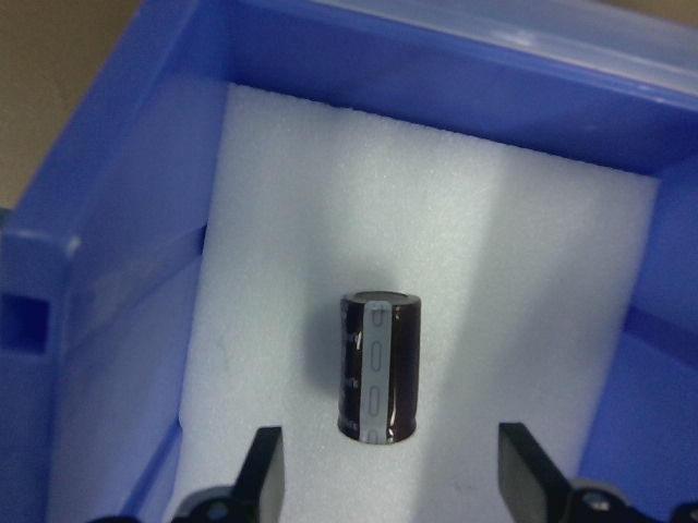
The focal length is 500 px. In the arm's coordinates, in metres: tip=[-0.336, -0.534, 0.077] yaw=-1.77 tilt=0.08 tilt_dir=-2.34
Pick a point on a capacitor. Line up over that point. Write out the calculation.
Capacitor: pixel (378, 386)
Where the gripper would land: (378, 408)
Gap right in the image ≈ 0.000 m
Gap up in the image ≈ 0.008 m
Image right, in the arm's axes = (cos(yaw), sin(yaw)) = (cos(-1.77), sin(-1.77)) = (-0.198, -0.980)
Image up, in the arm's axes = (-sin(yaw), cos(yaw)) = (0.980, -0.198)
Move = gap right × image right + gap up × image up = 0.000 × (-0.198, -0.980) + 0.008 × (0.980, -0.198) = (0.008, -0.002) m
Target = tip + move = (-0.336, -0.534) + (0.008, -0.002) = (-0.328, -0.536) m
Length of the move = √(0.008² + (-0.002)²) = 0.008 m
Lined up before the move (within 0.02 m)? 0.008 < 0.02, so yes
